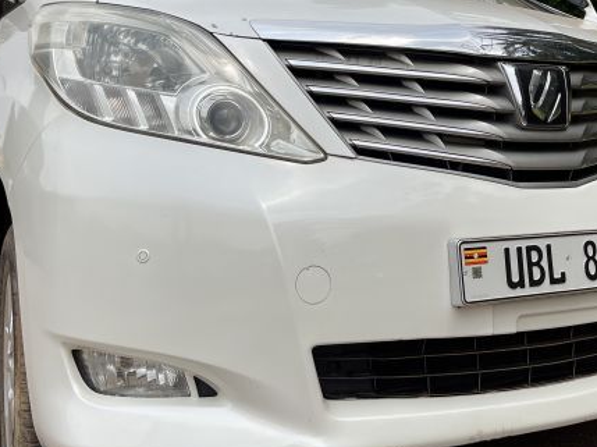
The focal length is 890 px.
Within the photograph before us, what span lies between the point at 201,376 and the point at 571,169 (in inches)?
34.9

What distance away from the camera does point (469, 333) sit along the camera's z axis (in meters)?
1.76

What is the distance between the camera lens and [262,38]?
5.87 feet

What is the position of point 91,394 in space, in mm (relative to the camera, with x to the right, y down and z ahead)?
(-384, 317, 1734)

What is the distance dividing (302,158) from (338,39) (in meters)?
0.28

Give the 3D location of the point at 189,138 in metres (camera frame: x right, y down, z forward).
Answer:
(-0.21, -0.16, 1.72)

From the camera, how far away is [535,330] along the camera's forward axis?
1839mm

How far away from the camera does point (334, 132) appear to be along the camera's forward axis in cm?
174

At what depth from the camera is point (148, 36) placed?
183 centimetres

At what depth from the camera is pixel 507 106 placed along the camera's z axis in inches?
71.7

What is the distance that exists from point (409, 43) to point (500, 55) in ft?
0.65

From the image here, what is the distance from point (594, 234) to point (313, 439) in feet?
2.39

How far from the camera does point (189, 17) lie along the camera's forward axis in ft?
6.05

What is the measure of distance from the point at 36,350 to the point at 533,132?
1098mm

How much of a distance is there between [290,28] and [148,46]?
0.29 m

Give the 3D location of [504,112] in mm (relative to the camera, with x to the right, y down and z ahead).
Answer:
(433, -233, 1820)

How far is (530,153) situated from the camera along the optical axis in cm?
184

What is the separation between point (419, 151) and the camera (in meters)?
1.76
